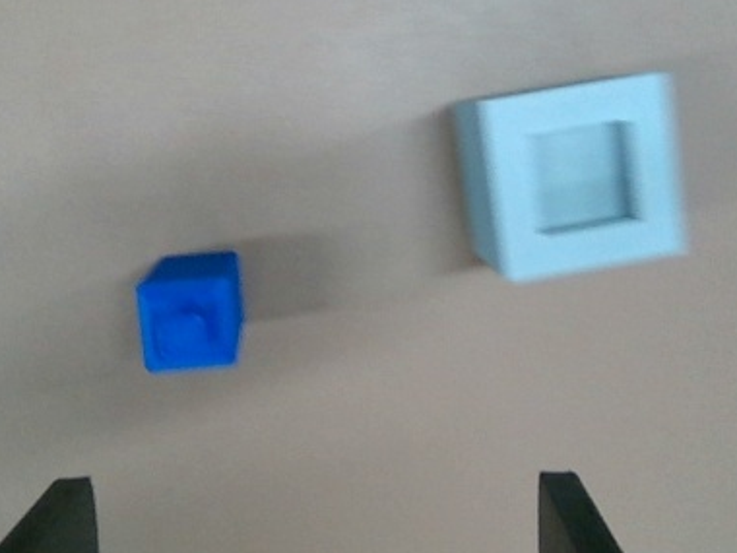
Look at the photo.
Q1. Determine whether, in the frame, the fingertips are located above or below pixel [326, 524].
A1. Above

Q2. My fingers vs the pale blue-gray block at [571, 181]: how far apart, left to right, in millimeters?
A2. Right: 109 millimeters

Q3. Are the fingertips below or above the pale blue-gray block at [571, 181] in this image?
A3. Below

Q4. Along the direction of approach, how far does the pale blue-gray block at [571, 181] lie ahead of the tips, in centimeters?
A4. 23.1 centimeters

